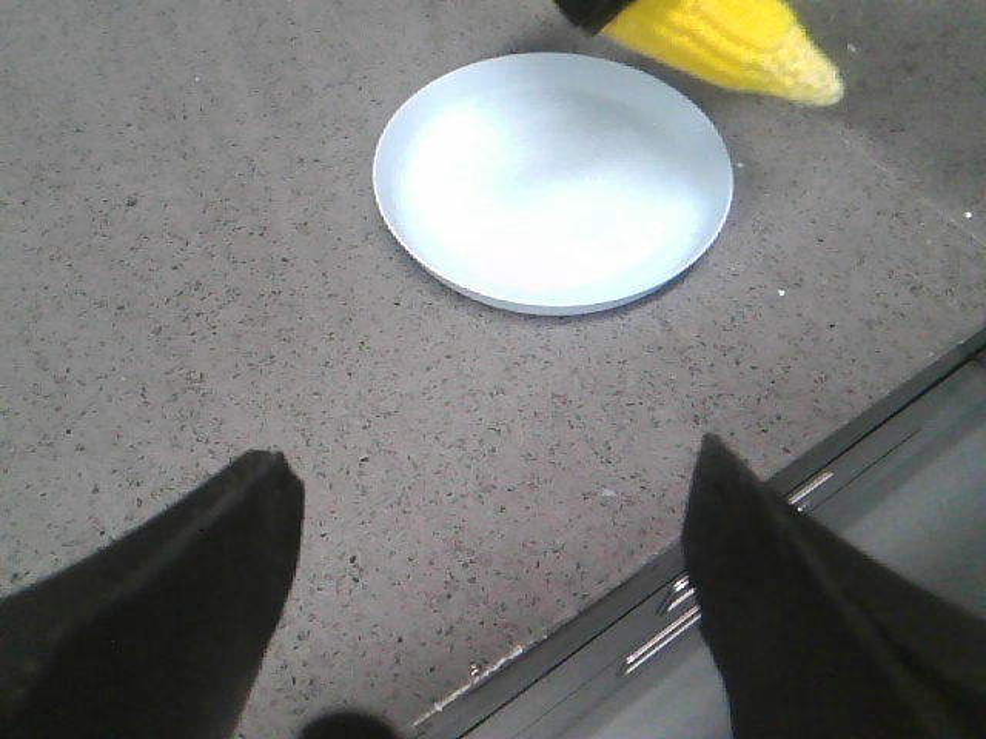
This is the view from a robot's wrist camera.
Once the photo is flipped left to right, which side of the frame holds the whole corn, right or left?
Left.

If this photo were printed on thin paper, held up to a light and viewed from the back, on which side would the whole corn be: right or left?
Left.

